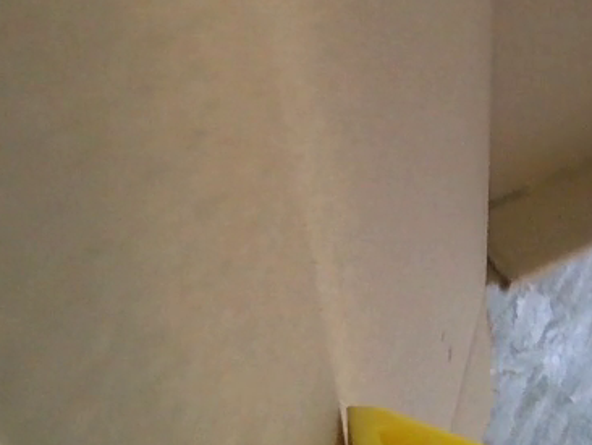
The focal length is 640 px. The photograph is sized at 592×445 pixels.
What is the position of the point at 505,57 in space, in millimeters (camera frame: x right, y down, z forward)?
(90, -71, 268)

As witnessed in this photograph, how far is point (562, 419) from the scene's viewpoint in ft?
1.640

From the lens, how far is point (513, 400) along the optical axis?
45.3 cm

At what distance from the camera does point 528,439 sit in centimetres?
49.0

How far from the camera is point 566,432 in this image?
0.514m

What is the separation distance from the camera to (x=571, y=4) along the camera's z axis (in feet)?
0.892

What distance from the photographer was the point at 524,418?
47.3cm

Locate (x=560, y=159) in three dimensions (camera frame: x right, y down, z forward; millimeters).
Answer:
(134, -32, 316)

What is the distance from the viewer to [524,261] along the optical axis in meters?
0.289

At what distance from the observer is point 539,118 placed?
0.296m

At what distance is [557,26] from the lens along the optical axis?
27.4 cm
